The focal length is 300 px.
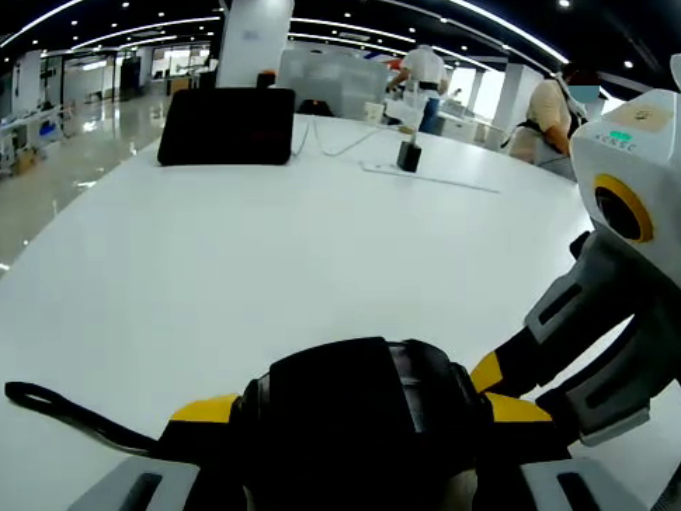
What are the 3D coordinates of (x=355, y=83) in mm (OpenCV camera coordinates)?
(50, -732, 1114)

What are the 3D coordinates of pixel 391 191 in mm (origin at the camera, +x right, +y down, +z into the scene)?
(78, -101, 455)

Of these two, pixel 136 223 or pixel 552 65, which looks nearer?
pixel 136 223

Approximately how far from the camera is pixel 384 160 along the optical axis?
61.1 cm

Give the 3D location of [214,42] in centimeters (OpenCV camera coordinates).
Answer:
(-233.3, -372.0, 389.9)

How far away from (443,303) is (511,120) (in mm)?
6098

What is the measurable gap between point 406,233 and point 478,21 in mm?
5358

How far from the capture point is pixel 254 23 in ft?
12.127

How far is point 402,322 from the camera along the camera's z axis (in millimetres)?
222

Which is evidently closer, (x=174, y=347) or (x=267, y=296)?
(x=174, y=347)

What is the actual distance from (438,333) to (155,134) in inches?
168.35

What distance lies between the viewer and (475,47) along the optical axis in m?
4.463

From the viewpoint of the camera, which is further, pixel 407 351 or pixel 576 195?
pixel 576 195

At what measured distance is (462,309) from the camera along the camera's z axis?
0.243 m

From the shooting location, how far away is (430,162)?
2.264 feet

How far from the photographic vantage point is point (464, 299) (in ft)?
0.834

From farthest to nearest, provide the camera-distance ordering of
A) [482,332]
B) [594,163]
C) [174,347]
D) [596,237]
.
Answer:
[482,332] → [174,347] → [596,237] → [594,163]

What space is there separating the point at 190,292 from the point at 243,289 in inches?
1.75

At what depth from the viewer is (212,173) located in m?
0.422

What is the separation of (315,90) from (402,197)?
2.980 ft

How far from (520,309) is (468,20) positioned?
5.429 meters

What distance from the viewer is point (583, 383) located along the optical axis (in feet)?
0.269

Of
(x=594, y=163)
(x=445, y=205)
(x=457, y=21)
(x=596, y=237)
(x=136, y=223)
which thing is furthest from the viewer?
(x=457, y=21)
